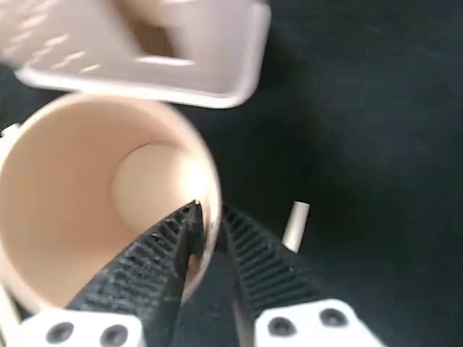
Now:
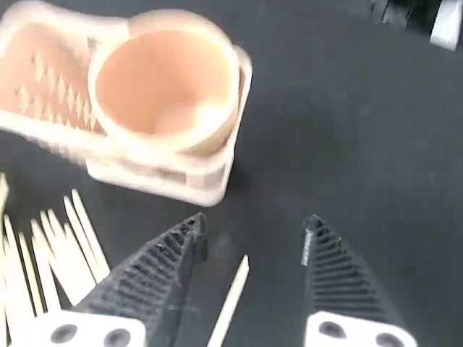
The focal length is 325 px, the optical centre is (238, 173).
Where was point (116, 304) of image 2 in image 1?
on the gripper
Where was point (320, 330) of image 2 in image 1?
on the gripper
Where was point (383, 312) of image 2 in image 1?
on the gripper
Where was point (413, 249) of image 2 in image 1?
out of view
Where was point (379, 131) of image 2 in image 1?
out of view
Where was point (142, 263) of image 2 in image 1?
on the gripper
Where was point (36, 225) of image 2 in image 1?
out of view
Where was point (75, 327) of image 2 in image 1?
on the gripper
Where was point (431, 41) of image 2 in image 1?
out of view
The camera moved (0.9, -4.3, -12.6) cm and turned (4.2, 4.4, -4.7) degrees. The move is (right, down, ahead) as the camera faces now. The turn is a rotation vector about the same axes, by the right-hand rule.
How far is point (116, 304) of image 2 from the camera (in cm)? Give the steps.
Same point in image 1: it moves with the camera, so can't triangulate
Depth ≈ 8.4 cm
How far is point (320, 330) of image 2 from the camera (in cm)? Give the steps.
Same point in image 1: it moves with the camera, so can't triangulate
Depth ≈ 7.5 cm
